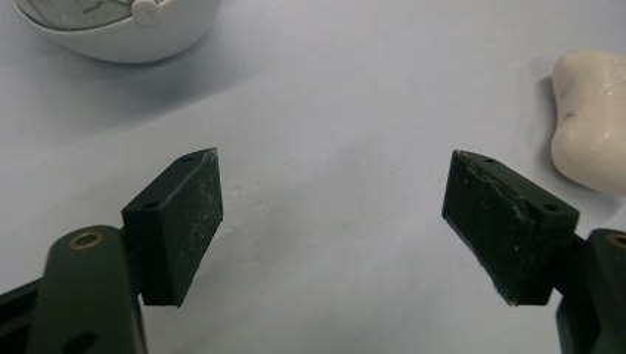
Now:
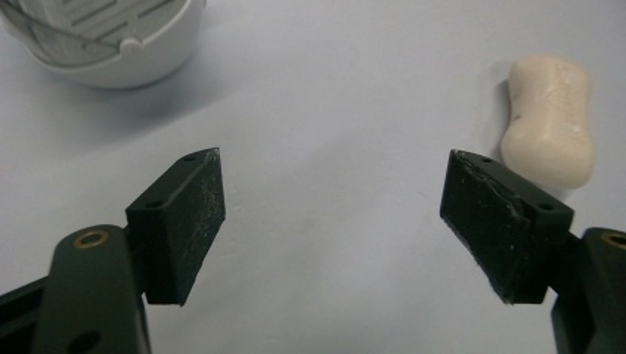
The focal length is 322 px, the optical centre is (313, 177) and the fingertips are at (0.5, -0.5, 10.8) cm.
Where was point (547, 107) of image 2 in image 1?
[606, 104]
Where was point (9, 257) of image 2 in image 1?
out of view
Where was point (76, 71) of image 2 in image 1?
[74, 34]
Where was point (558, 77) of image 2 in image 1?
[615, 72]
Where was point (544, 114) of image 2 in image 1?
[602, 111]
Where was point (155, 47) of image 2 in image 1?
[173, 12]
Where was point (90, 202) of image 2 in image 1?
[89, 197]
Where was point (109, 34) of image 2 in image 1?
out of view
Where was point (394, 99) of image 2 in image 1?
[431, 93]
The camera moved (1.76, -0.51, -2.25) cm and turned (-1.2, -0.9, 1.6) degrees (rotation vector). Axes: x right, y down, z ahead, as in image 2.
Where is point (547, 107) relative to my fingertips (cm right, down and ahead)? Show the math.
Same point in image 1: (606, 104)
Lens distortion: small
Corrected for the turn = (606, 104) rotated by (1.2, 0.9, -1.6) degrees = (615, 87)
Disparity in x = 615 - 547 = 68 px
Pixels from centre = 615 - 313 = 302 px
Depth = (focal length · move right - pixels from centre · move ahead) / disparity = (322 · 1.76 - 302 · (-2.25)) / 68 = (566.72 - (-679.5)) / 68 = 1246.22 / 68 = 18.3 cm
Right of the camera ≈ 13.5 cm
Down from the camera ≈ -4.1 cm
Offset = (right, down, depth) - fingertips = (13.5, -4.1, 18.3) - (0.5, -0.5, 10.8) = (13.0, -3.6, 7.5) cm
Between the fingers? no
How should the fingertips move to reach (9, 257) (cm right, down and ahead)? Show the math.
Same point in image 1: out of view, so can't triangulate
Estimated depth ≈ 13.5 cm
Right of the camera ≈ -12.9 cm
Down from the camera ≈ 3.4 cm
Offset = (right, down, depth) - fingertips = (-12.9, 3.4, 13.5) - (0.5, -0.5, 10.8) = (-13.4, 3.9, 2.7) cm
Between the fingers? no
